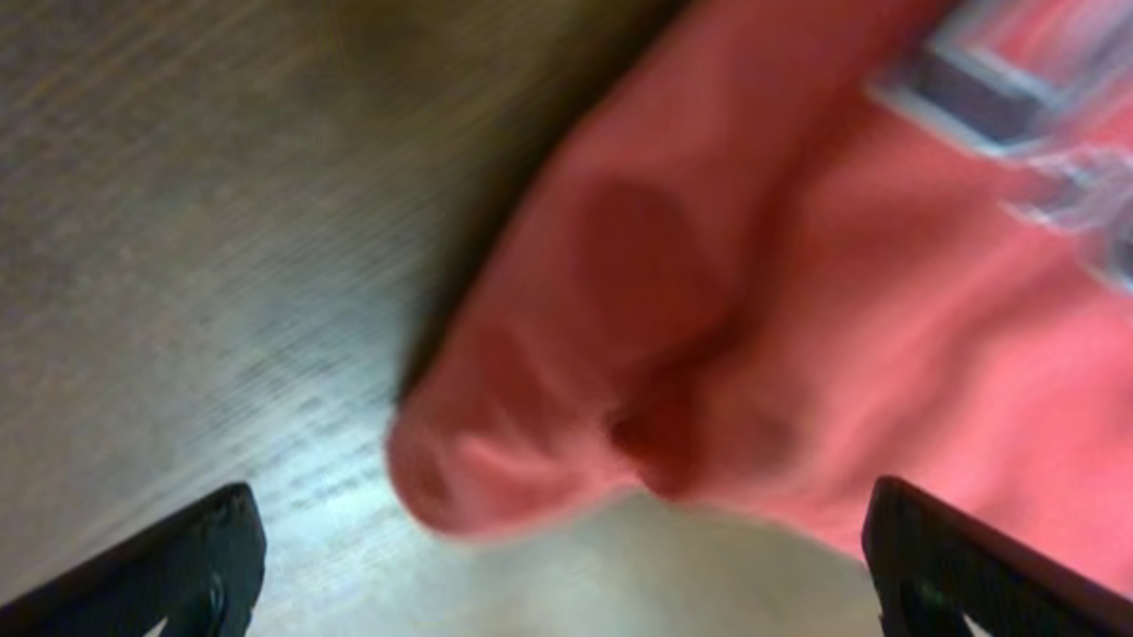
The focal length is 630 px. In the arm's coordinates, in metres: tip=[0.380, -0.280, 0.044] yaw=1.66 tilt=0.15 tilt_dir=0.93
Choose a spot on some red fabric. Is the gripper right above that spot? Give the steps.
Red fabric: at (773, 321)
Going straight down, the gripper lands at: (541, 339)
Offset right in the picture ≈ 0.050 m
Offset up in the picture ≈ 0.005 m
Picture right, in the arm's axes = (cos(yaw), sin(yaw)) = (cos(1.66), sin(1.66)) = (-0.089, 0.996)
Picture up, in the arm's axes = (-sin(yaw), cos(yaw)) = (-0.996, -0.089)
Move = offset right × picture right + offset up × picture up = 0.050 × (-0.089, 0.996) + 0.005 × (-0.996, -0.089) = (-0.009, 0.049) m
New position = tip + move = (0.380, -0.280) + (-0.009, 0.049) = (0.371, -0.231) m
Length of the move = √((-0.009)² + 0.049²) = 0.050 m
Lined up (within 0.02 m)? 0.050 ≥ 0.02, so no
